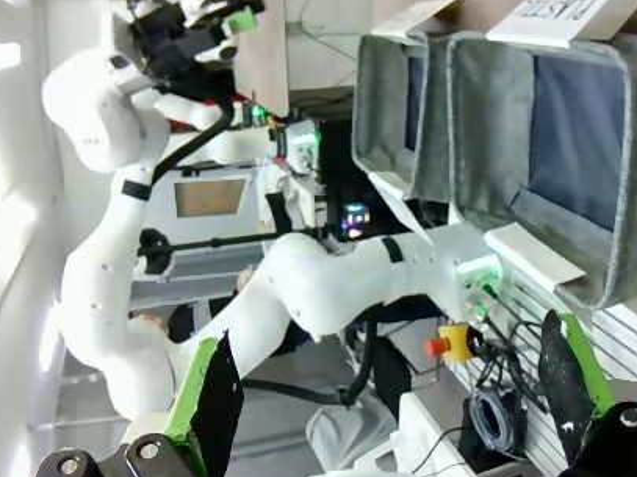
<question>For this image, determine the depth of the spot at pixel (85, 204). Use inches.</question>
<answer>220.6 in</answer>
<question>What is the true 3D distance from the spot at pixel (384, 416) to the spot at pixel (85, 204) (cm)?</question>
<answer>416.0 cm</answer>
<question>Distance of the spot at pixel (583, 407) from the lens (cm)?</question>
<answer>10.7 cm</answer>
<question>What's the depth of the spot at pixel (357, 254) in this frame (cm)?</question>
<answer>96.9 cm</answer>
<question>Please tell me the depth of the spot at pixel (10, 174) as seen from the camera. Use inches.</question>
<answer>149.8 in</answer>
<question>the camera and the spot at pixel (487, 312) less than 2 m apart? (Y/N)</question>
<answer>Y</answer>
